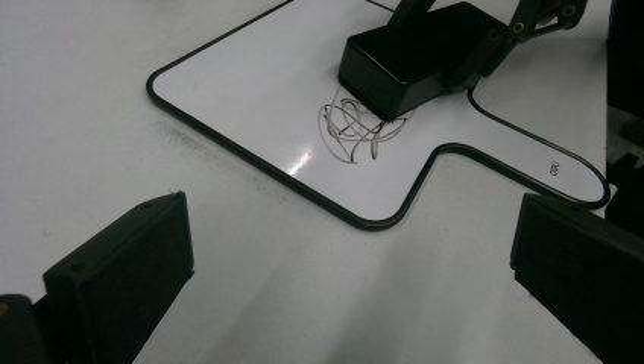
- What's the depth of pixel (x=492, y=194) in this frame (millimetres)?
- That's 176mm.
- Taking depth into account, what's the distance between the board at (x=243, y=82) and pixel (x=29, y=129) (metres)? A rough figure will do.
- Just about 0.11m.
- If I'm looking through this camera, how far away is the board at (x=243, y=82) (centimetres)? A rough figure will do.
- Around 20cm.
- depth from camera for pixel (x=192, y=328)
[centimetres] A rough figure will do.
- About 12cm.
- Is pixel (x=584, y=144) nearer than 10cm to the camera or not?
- No.
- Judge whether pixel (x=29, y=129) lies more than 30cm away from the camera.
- No.
